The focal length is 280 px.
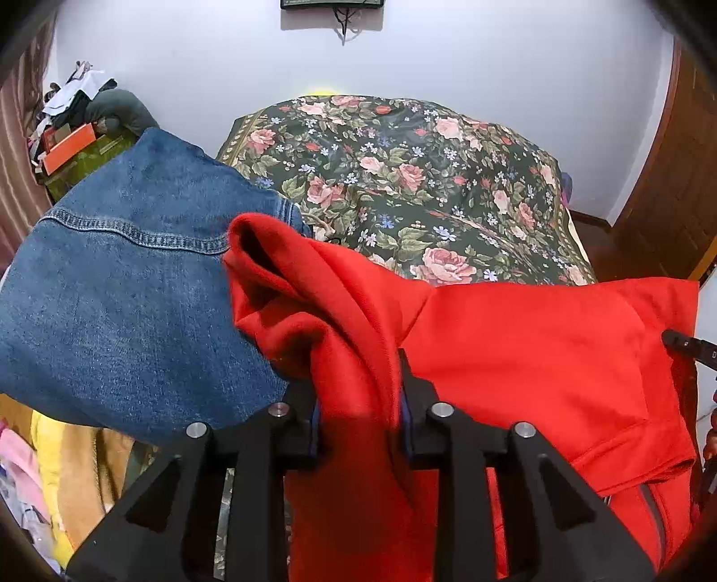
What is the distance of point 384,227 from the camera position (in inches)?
10.80

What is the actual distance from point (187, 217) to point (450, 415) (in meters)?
0.189

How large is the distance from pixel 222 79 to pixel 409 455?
4.561 ft

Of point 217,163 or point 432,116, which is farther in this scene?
point 432,116

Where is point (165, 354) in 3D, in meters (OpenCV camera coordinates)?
(-0.085, 0.029, 0.096)

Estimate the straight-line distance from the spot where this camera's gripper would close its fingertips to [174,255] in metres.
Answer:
0.125

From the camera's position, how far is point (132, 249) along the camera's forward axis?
0.403ft

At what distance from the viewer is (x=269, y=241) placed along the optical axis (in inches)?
3.82

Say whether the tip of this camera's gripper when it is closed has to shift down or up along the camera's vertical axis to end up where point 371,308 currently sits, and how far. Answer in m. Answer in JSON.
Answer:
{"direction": "up", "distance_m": 0.027}

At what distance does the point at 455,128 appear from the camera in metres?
0.431

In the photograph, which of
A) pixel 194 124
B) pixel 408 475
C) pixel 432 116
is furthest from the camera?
pixel 194 124

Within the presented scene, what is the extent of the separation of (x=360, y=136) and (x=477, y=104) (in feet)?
3.178

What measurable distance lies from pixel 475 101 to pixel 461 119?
0.835 metres

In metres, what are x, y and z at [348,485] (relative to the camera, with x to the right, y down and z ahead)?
(-0.003, 0.064, 0.073)

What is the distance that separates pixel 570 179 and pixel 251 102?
1.552 meters

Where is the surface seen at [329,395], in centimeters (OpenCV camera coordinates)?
(-1.0, 3.5, 8.5)

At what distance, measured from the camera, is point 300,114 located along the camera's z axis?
0.413m

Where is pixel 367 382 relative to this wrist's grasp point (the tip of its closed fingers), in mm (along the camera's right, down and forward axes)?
(3, -3, -40)

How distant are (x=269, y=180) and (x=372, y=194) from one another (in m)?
0.151

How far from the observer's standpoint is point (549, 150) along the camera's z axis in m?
1.113

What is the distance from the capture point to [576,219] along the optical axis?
1.452 meters

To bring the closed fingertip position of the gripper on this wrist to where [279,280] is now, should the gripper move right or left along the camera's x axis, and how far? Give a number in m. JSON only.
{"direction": "left", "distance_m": 0.029}

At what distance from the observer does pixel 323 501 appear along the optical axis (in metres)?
0.072

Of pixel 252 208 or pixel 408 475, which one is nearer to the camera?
pixel 408 475

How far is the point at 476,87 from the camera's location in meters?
0.916

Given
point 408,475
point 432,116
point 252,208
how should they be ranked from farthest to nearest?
point 432,116 > point 252,208 > point 408,475
